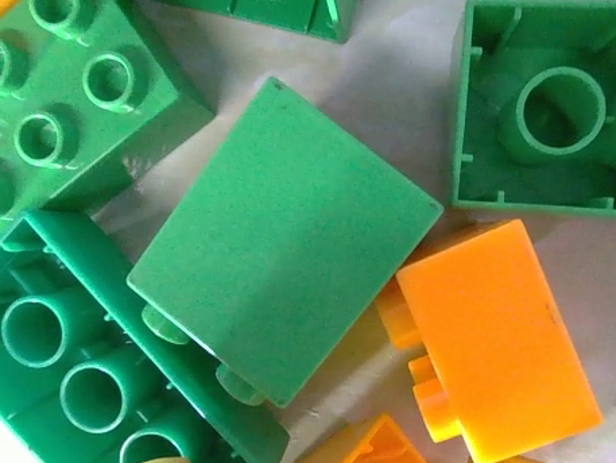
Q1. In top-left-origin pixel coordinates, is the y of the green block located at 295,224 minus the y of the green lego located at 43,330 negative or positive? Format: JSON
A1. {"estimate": "negative"}

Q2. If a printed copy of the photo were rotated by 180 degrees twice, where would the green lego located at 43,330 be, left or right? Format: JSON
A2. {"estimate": "left"}

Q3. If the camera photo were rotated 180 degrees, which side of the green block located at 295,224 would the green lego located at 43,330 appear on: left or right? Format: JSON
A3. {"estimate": "right"}

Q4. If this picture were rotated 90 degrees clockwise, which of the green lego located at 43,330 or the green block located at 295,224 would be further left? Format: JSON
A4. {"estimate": "the green lego"}

